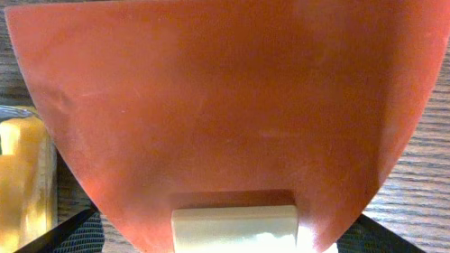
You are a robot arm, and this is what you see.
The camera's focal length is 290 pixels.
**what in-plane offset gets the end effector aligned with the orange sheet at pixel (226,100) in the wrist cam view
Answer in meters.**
0.002 meters right, then 0.045 meters up

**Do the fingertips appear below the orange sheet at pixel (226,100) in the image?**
yes

